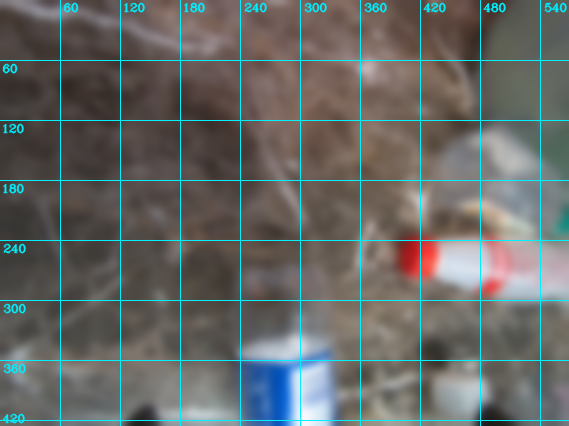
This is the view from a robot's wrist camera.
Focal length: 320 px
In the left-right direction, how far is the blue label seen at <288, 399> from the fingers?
left 0.012 metres
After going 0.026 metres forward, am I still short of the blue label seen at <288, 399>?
yes
